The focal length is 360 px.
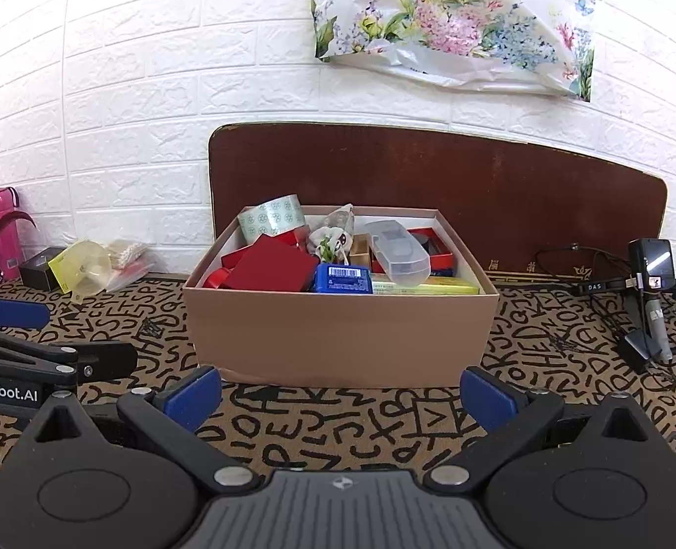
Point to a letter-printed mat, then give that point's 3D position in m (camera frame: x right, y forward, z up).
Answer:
(332,435), at (-0.005, 0.324, -0.151)

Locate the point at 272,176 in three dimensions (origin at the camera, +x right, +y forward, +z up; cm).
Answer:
(-10.2, 55.7, 15.4)

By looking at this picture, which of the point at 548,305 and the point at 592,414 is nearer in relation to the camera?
the point at 592,414

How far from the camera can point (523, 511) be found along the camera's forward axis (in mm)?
43

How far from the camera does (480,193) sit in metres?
0.55

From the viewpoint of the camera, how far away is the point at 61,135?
531mm

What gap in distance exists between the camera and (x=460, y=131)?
0.54 metres

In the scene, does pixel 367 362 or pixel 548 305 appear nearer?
pixel 367 362

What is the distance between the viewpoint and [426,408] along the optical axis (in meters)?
0.35

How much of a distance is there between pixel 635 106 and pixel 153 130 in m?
0.90

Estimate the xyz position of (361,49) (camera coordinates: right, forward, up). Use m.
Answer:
(0.032, 0.442, 0.310)

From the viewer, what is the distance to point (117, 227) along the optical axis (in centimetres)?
61.5

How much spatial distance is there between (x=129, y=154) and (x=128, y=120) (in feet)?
0.20

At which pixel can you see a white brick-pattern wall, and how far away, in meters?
[135,110], 0.522 meters

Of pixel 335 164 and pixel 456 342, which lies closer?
pixel 456 342

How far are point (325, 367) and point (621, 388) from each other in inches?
14.78

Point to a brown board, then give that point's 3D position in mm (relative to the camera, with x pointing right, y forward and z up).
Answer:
(480,193), at (228, 553, 130)

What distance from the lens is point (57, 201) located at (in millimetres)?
589

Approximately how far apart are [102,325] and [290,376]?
1.022 ft

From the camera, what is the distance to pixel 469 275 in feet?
1.35
